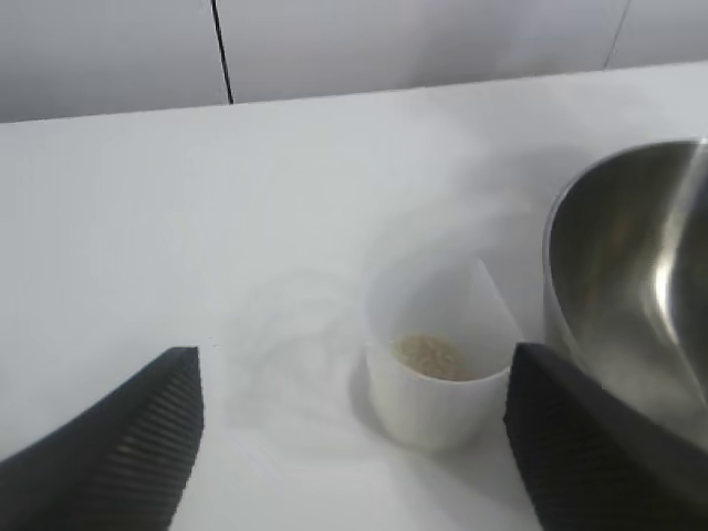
**Question:** Need the closer of the surface at (184, 83) and the surface at (402, 505) to the camera.
**Answer:** the surface at (402, 505)

**Question:** Need the closer of the surface at (487, 326) and the surface at (678, 83) to the camera.
**Answer:** the surface at (487, 326)

**Question:** Range to the surface at (248, 23)? Give it in cm.
**Answer:** 51.1 cm

